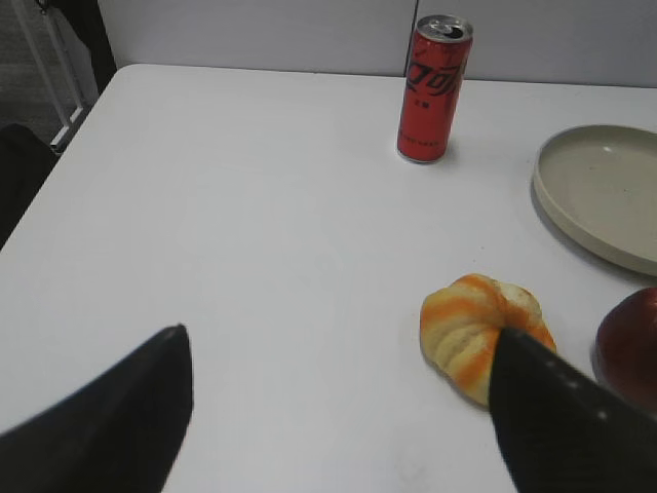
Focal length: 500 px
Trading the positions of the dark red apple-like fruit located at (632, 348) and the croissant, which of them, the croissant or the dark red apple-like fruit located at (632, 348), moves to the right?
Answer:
the croissant
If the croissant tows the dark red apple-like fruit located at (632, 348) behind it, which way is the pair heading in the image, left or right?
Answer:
left
